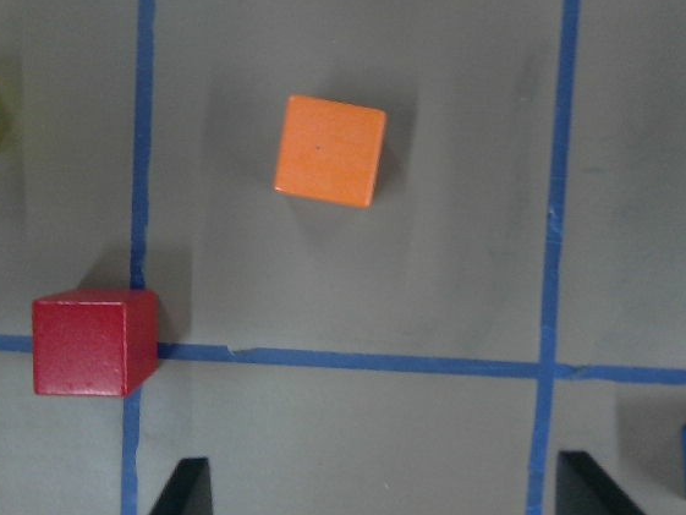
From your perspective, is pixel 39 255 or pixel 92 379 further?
pixel 39 255

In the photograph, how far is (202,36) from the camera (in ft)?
1.061

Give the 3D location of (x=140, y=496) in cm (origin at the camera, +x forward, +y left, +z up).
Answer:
(34.2, 12.3, -14.5)

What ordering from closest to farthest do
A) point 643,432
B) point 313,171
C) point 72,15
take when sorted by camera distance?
1. point 313,171
2. point 72,15
3. point 643,432

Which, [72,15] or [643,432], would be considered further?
[643,432]

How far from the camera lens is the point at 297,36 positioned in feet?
1.065

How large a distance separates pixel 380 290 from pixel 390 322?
20 mm

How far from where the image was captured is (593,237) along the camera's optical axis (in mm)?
335

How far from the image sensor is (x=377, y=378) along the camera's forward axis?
0.339m

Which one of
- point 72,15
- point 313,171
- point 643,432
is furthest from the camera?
point 643,432

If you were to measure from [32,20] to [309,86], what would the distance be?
162mm

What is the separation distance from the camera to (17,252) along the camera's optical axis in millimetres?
331

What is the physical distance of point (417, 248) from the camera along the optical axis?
334 mm

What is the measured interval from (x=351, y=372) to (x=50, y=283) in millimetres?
185

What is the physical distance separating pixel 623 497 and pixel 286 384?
0.784ft

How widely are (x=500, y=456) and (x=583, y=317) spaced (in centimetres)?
9.7

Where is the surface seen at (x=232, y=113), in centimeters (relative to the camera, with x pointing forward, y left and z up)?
(32.7, 6.3, 8.3)

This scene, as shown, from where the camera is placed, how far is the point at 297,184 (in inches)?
11.09

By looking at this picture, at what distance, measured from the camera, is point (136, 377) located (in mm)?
302

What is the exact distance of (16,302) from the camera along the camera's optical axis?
1.093ft

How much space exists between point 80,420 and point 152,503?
0.218ft

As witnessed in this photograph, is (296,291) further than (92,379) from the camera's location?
Yes

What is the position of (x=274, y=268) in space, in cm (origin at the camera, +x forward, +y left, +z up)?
(33.4, 4.0, -0.6)
